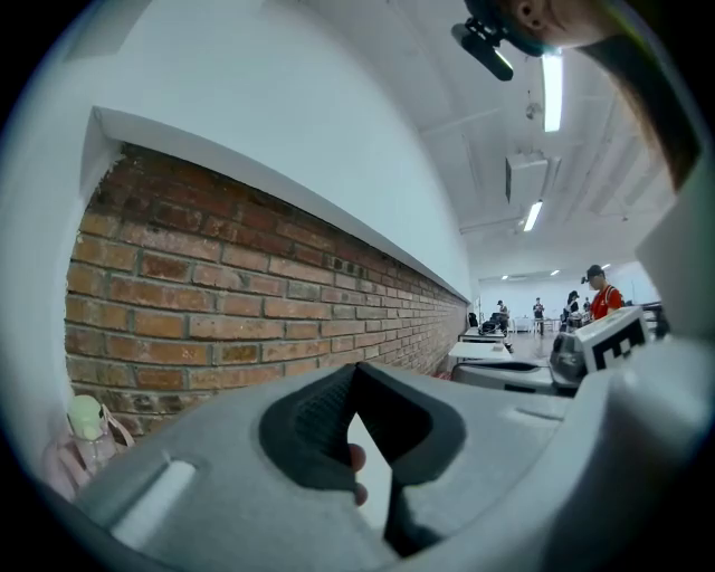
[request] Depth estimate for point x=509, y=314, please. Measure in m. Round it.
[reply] The camera is 3.77 m from point x=509, y=314.
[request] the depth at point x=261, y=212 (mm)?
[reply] I'd say 409 mm.
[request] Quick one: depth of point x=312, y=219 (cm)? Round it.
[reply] Depth: 54 cm.
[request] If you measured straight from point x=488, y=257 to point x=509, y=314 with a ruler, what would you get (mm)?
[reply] Best guess: 1865 mm.
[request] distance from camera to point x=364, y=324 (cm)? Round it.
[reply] 71 cm from the camera.
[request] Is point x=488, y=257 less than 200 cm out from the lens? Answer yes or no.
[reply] No.
